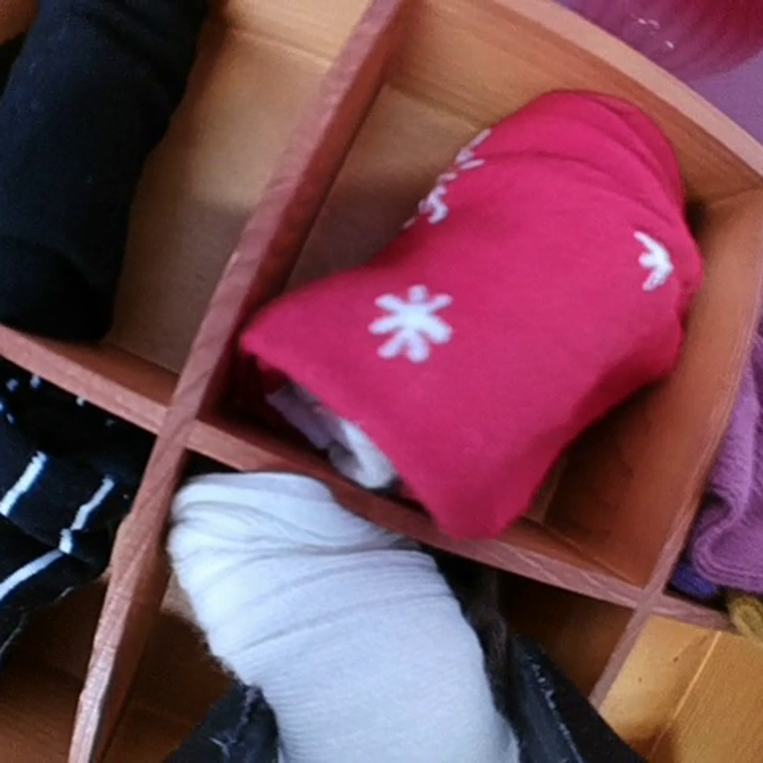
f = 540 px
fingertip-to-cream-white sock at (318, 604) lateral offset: 1 centimeter to the left.
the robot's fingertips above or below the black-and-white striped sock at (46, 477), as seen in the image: Below.
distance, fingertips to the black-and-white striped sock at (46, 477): 7 centimeters.
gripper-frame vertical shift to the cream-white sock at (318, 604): 3 centimeters up.
